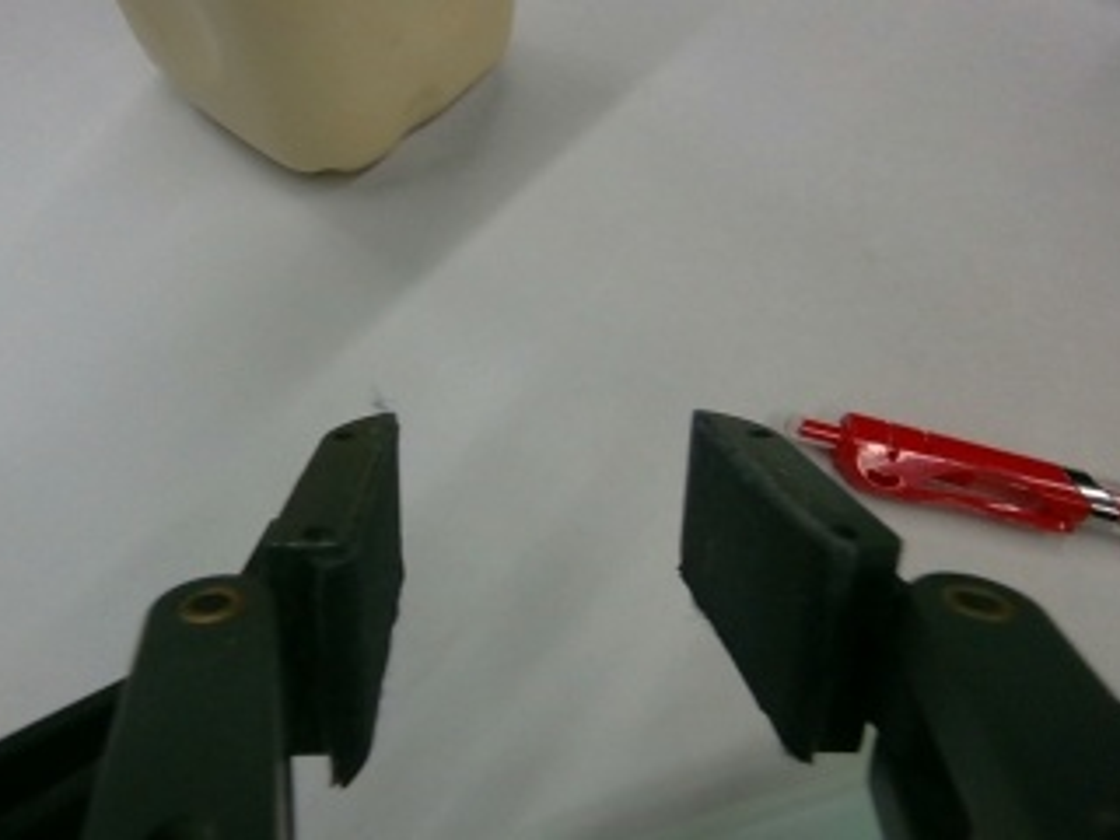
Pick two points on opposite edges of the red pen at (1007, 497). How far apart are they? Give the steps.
Actual size: about 1.4 cm
Opposite edges: (1002, 520), (1018, 456)
Size in the image = sqrt((1018 - 1002)^2 + (520 - 456)^2) = 66 px
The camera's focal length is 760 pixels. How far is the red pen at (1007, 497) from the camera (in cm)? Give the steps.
Distance = focal length * actual size / size in the image = 760 * 1.4 / 66 = 16.1 cm
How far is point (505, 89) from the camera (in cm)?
22.1
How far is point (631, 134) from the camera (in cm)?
21.3
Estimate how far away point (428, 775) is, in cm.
14.3
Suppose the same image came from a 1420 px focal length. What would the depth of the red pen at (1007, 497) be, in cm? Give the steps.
Distance = focal length * actual size / size in the image = 1420 * 1.4 / 66 = 30.1 cm
